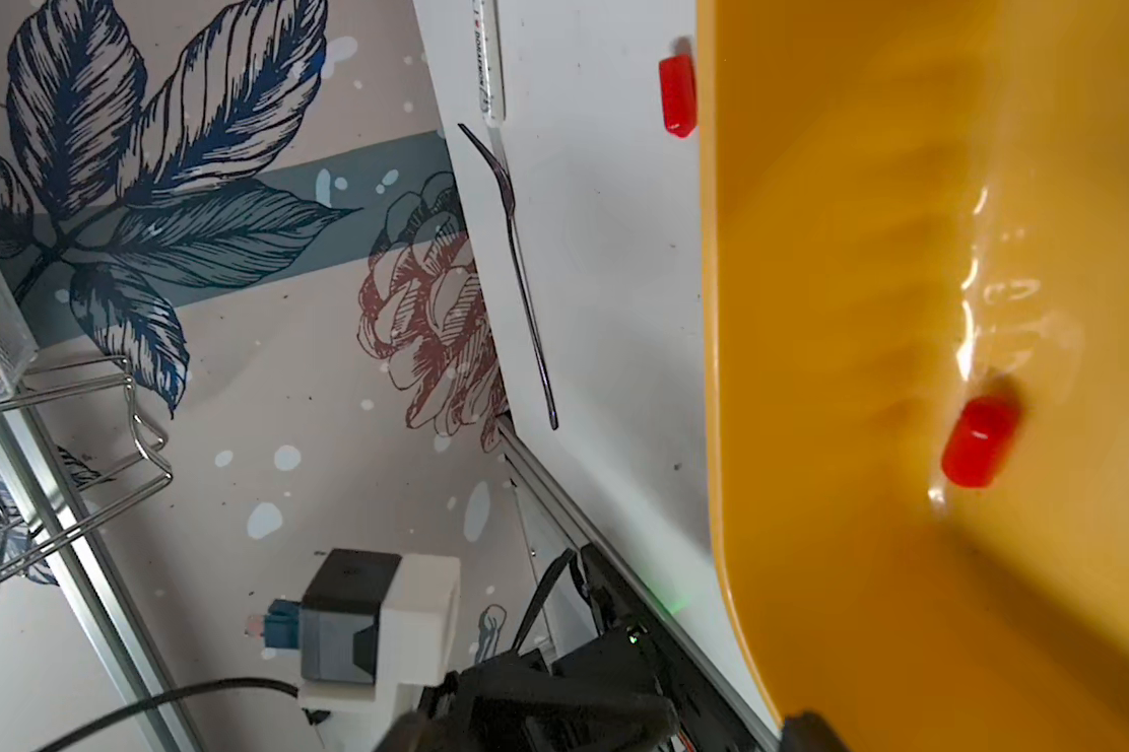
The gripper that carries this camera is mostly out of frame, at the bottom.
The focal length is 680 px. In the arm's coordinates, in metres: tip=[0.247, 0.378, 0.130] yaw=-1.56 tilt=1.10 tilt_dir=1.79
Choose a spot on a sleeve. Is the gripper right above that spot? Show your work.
Sleeve: pixel (983, 439)
Where the gripper would land: (1115, 461)
Gap right in the image ≈ -0.021 m
Gap up in the image ≈ -0.011 m (measured in the arm's xy plane; from this camera angle, the point appears above the landing spot)
Image right, in the arm's axes = (cos(yaw), sin(yaw)) = (cos(-1.56), sin(-1.56)) = (0.011, -1.000)
Image up, in the arm's axes = (-sin(yaw), cos(yaw)) = (1.000, 0.011)
Move = gap right * image right + gap up * image up = -0.021 * (0.011, -1.000) + (-0.011) * (1.000, 0.011) = (-0.011, 0.021) m
New position = tip + move = (0.247, 0.378) + (-0.011, 0.021) = (0.236, 0.399) m
Distance to move = sqrt((-0.011)^2 + 0.021^2) = 0.024 m
Lined up (within 0.02 m)? 0.024 >= 0.02, so no
